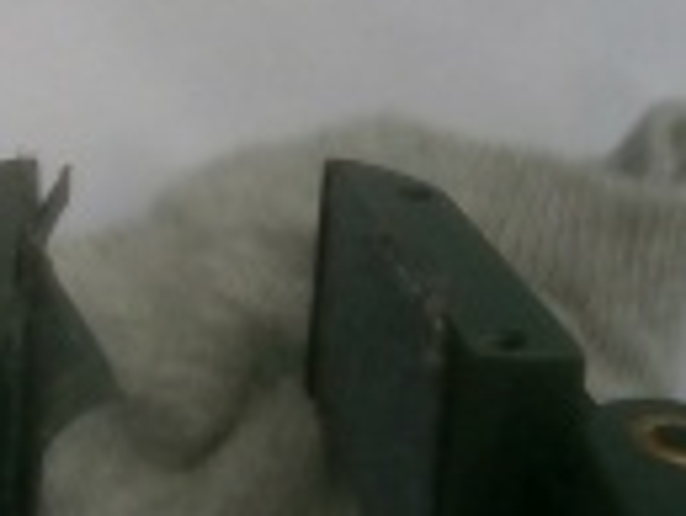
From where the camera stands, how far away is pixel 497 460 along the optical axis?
0.078 m

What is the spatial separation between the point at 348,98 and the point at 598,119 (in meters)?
0.031

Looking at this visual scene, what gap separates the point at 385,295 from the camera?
8.9 cm

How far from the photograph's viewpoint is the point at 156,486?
0.105m

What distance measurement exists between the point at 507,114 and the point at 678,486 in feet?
0.280

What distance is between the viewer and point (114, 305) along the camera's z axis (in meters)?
0.114

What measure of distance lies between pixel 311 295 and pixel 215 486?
20 millimetres

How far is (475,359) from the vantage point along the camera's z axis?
0.252 feet

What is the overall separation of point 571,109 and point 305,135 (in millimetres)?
34

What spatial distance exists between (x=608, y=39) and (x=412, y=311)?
85 mm

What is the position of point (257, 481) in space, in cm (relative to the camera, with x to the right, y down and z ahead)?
(-0.8, 2.0, 10.6)

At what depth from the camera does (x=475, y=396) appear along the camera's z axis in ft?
0.254

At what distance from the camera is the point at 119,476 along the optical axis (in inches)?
4.14

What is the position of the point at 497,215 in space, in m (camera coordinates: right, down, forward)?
(0.015, -0.005, 0.128)

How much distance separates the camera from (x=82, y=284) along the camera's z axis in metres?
0.116

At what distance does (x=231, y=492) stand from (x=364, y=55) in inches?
2.60

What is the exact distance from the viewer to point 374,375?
3.57 inches

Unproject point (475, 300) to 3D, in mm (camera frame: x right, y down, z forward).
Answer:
(8, 3, 83)
